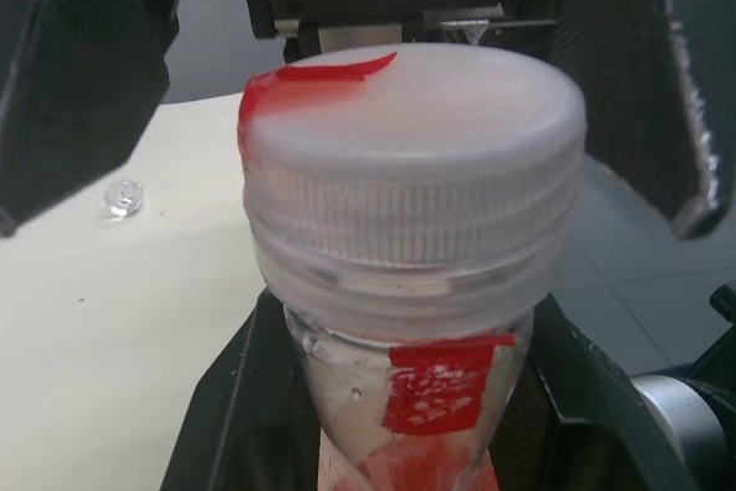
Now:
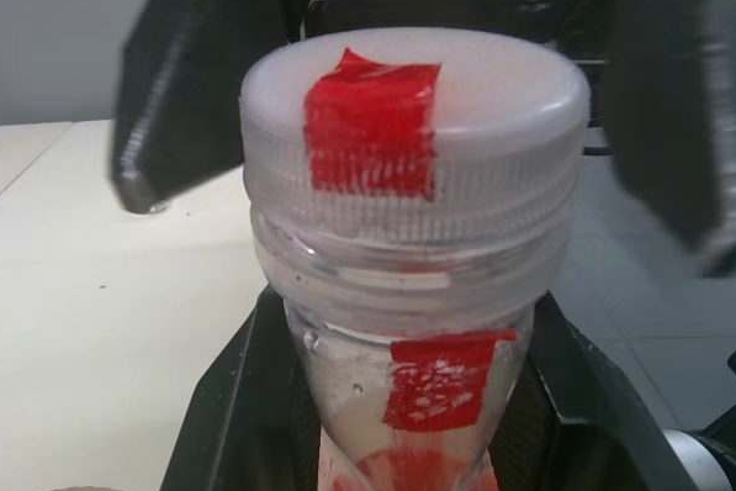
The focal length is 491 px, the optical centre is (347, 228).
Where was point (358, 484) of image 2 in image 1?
on the gripper
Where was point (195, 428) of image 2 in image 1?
on the gripper
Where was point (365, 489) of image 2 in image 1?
on the gripper
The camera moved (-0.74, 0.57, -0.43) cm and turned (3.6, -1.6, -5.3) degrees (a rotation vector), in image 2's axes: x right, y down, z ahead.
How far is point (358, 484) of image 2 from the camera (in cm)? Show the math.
Same point in image 1: it moves with the camera, so can't triangulate
Estimated depth ~ 6.8 cm
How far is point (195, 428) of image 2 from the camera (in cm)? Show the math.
Same point in image 1: it moves with the camera, so can't triangulate
Estimated depth ~ 5.7 cm
